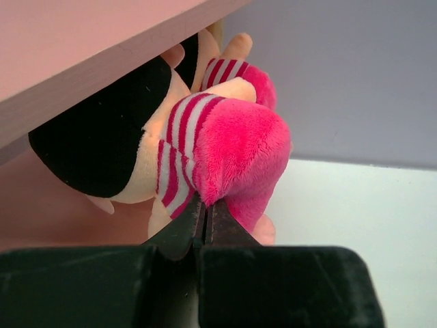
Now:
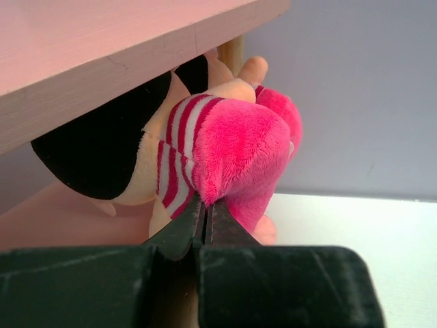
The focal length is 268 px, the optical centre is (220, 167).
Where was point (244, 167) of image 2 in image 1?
moved
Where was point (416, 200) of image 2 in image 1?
[371, 165]
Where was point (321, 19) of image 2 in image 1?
out of view
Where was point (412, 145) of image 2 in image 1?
[371, 115]
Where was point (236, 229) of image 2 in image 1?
on the gripper
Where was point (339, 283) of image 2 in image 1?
on the gripper
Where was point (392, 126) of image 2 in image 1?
[356, 97]
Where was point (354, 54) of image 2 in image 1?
[327, 28]
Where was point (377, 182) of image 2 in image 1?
[340, 148]
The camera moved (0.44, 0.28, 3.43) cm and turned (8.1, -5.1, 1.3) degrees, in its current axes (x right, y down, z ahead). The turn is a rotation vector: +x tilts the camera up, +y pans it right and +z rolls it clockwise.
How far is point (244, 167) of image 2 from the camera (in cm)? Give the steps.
In image 1: it moved, so can't triangulate
Depth by eye ~ 12.9 cm
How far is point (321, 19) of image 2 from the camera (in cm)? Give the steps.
In image 1: out of view, so can't triangulate
Depth by eye ~ 33.2 cm
